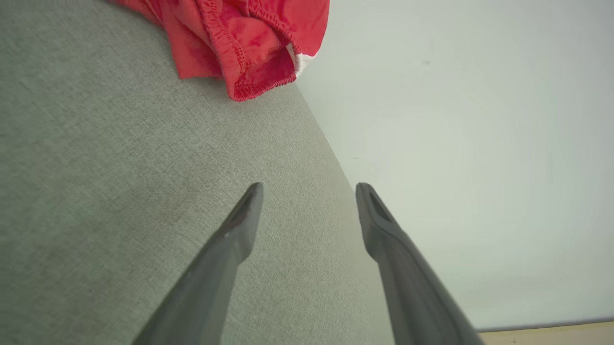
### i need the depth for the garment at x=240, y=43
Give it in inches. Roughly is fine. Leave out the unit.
6

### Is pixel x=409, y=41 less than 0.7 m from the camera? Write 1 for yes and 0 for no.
1

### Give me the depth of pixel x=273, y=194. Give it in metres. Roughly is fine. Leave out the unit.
0.22

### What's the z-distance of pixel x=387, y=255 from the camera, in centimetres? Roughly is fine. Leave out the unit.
7

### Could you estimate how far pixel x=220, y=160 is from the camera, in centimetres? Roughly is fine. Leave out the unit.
18

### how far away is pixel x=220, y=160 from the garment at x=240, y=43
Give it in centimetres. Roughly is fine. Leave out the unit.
8

